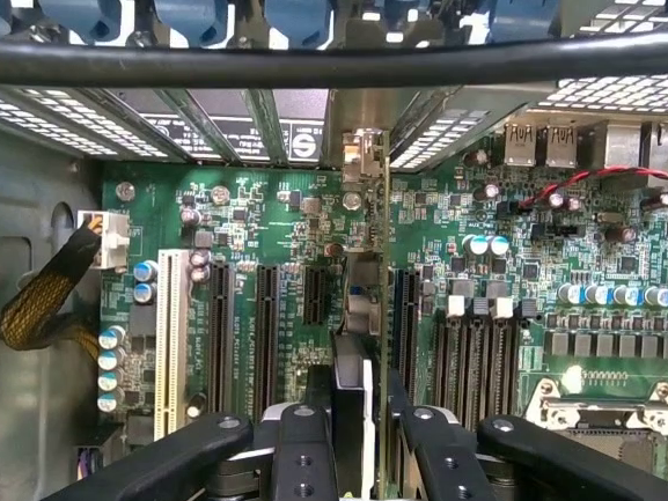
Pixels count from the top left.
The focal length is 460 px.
farther from camera (the spot at pixel x=545, y=358 vs the spot at pixel x=547, y=487): The spot at pixel x=545, y=358
closer to camera (the spot at pixel x=112, y=487 vs the spot at pixel x=604, y=380): The spot at pixel x=112, y=487
the spot at pixel x=287, y=296 → the spot at pixel x=152, y=227 length: 0.07 m
the spot at pixel x=507, y=216 depth from viewpoint: 0.21 m
depth to the spot at pixel x=152, y=227: 0.20 m
